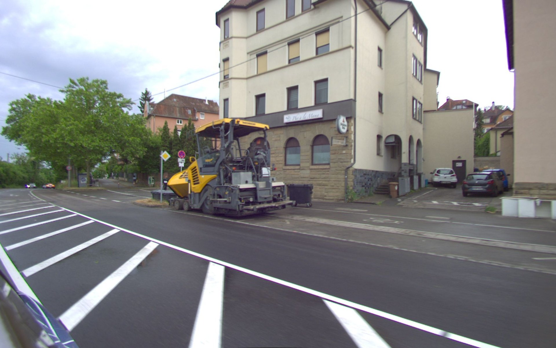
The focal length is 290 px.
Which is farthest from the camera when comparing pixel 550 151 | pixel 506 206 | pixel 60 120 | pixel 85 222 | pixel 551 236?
pixel 60 120

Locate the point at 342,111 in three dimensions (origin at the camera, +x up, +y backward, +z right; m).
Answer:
(3.60, -17.35, 4.14)

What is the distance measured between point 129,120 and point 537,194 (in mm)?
40221

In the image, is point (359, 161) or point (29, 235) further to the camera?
point (359, 161)

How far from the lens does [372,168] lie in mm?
19832

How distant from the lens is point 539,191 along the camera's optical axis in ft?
38.6

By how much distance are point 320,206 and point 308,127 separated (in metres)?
6.20

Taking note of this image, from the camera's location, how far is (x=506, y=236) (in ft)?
24.8

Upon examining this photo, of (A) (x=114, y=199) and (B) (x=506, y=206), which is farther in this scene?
(A) (x=114, y=199)

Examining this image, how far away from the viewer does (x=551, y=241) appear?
7147 millimetres

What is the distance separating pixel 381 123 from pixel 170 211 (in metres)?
15.8

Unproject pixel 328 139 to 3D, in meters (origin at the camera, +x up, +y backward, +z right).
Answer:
(2.05, -18.44, 3.48)

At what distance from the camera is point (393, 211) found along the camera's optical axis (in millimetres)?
12816

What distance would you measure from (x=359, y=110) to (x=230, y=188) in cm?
1107

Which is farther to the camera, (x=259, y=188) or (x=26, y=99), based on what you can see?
(x=26, y=99)

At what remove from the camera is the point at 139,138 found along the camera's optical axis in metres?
37.5

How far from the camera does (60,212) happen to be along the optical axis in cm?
1286

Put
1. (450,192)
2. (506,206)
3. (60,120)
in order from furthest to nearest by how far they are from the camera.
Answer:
(60,120) → (450,192) → (506,206)

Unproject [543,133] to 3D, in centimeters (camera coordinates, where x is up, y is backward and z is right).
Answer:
(155, -1176, 1100)

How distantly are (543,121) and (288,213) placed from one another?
435 inches

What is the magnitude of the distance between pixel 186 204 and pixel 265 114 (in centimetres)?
1027

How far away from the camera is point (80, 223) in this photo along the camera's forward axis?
932 cm

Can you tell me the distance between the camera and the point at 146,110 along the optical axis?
57942 millimetres
